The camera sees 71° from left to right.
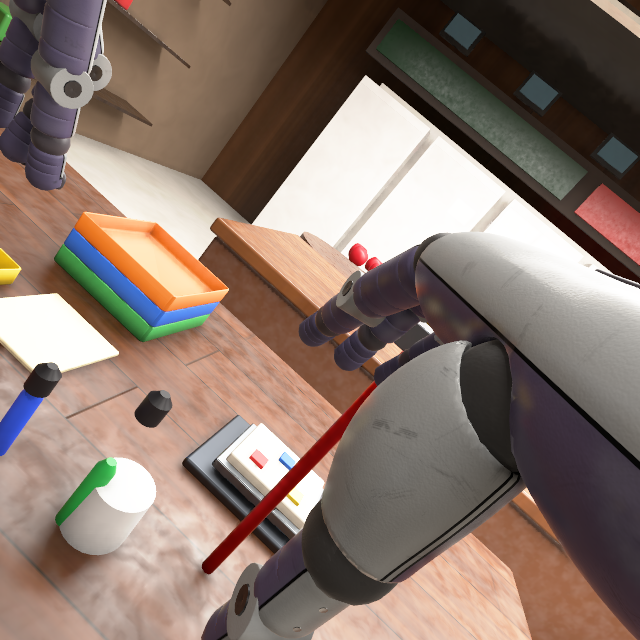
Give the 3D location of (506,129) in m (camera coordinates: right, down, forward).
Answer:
(2.136, -2.181, 5.142)

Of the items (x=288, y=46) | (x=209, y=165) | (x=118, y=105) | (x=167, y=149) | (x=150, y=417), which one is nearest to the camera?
(x=150, y=417)

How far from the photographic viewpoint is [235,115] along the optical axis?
21.540 feet

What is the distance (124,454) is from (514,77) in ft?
22.860

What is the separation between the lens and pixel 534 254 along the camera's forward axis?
95 mm

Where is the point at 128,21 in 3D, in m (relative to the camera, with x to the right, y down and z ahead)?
(-1.746, -2.722, 4.094)

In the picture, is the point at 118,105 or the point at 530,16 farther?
the point at 530,16

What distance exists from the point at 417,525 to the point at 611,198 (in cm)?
604.2

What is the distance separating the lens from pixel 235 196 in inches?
275.39

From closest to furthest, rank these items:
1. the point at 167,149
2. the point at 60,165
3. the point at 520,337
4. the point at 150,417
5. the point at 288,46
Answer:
1. the point at 520,337
2. the point at 60,165
3. the point at 150,417
4. the point at 167,149
5. the point at 288,46

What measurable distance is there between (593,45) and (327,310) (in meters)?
5.914

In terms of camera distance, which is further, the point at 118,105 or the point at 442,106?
the point at 442,106

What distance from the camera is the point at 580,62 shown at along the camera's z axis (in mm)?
4974

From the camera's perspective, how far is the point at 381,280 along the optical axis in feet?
0.511

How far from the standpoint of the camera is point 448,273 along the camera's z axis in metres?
0.107

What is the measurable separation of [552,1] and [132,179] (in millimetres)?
4586

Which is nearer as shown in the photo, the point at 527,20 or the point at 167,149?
the point at 527,20

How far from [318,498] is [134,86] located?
5.200 metres

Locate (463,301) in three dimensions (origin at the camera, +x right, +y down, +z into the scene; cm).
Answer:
(3.1, -0.4, 9.6)

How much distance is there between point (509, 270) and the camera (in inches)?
3.59

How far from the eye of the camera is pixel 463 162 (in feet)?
16.822

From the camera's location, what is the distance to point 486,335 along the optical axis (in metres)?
0.086

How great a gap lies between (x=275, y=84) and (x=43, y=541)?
285.75 inches
